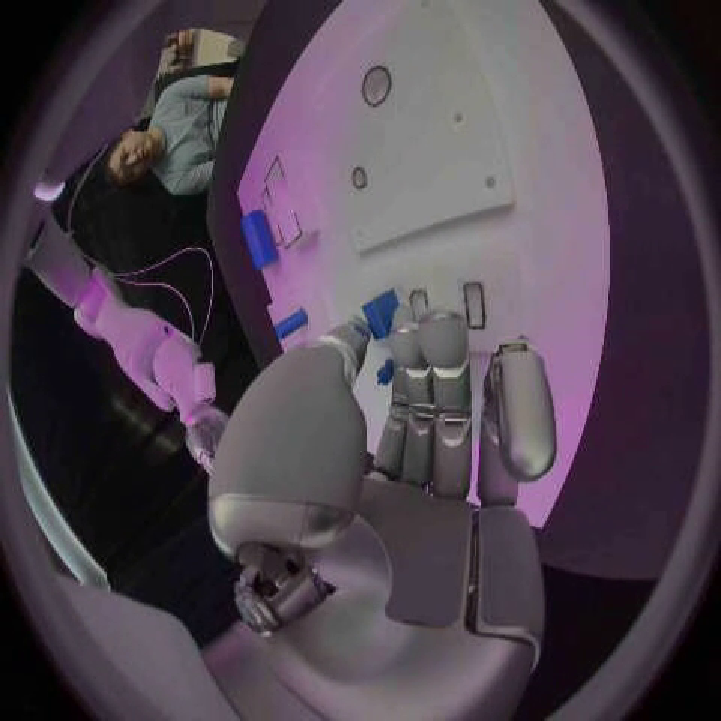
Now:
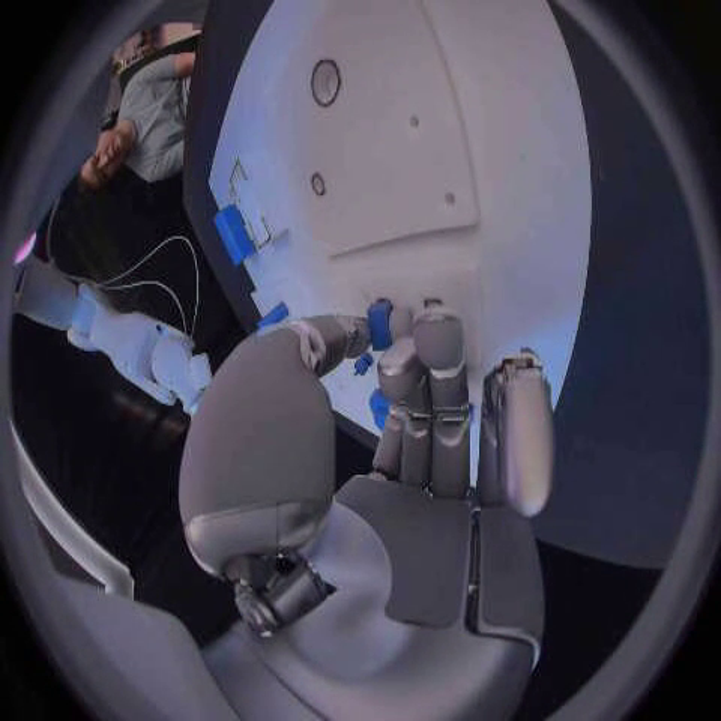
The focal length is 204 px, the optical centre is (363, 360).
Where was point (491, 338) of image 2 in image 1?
[526, 327]
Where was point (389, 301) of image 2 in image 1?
[424, 293]
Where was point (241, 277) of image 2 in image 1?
[259, 284]
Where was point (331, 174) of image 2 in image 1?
[372, 168]
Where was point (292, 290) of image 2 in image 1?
[313, 294]
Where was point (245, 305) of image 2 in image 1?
[258, 316]
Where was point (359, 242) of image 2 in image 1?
[396, 232]
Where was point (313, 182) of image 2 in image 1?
[354, 176]
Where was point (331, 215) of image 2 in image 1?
[369, 207]
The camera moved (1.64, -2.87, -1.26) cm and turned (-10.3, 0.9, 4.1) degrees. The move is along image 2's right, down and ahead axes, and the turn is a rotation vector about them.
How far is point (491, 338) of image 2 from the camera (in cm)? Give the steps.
In image 1: (526, 327)
Lens distortion: too large to triangulate
Depth ≈ 10.4 cm
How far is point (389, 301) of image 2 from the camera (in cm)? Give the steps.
In image 1: (424, 293)
Lens distortion: too large to triangulate
Depth ≈ 13.1 cm
